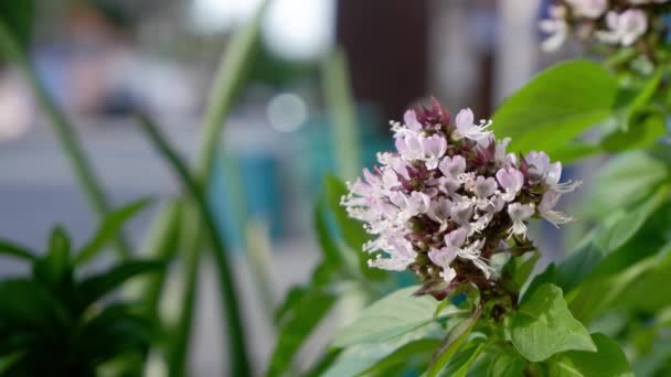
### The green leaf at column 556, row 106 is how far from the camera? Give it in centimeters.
approximately 30.0 cm

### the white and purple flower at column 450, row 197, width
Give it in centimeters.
approximately 4.7 cm

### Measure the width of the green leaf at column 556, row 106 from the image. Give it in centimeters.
approximately 1.8 cm

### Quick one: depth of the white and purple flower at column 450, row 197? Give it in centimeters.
approximately 24.6 cm

